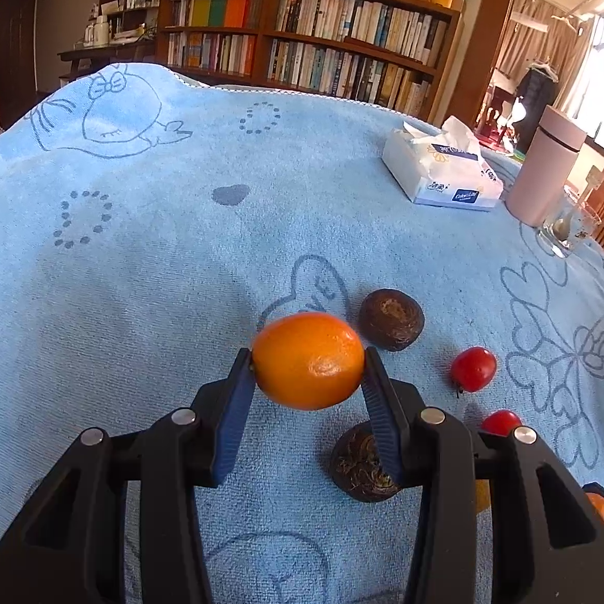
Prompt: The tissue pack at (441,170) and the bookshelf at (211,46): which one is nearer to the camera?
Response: tissue pack

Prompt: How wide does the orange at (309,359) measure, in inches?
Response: 1.6

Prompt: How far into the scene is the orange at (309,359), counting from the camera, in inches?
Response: 4.0

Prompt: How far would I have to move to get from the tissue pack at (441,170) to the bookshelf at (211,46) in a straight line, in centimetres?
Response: 164.1

